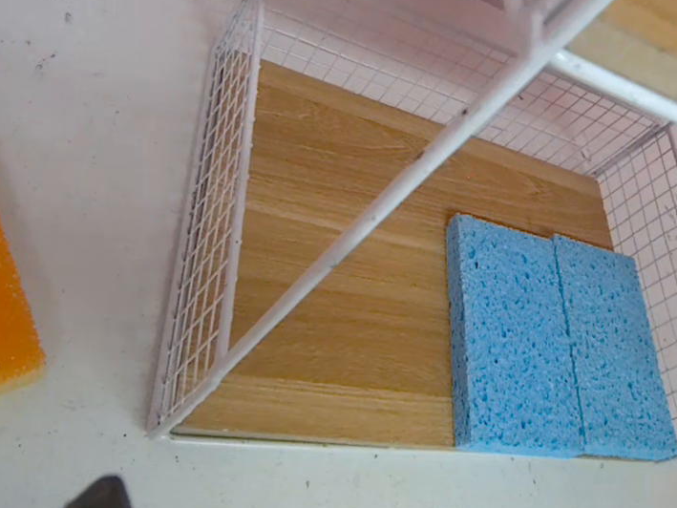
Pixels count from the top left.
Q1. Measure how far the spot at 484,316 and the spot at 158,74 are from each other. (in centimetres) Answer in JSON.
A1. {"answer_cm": 21.3}

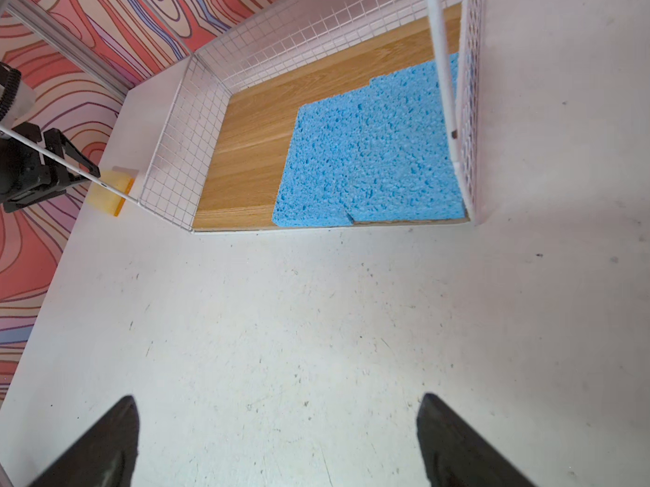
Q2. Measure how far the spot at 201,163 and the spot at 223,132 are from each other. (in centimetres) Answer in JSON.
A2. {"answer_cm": 5.2}

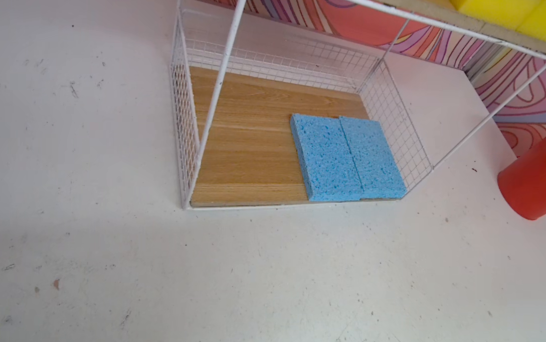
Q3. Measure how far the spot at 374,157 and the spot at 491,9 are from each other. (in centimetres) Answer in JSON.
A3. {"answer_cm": 25.1}

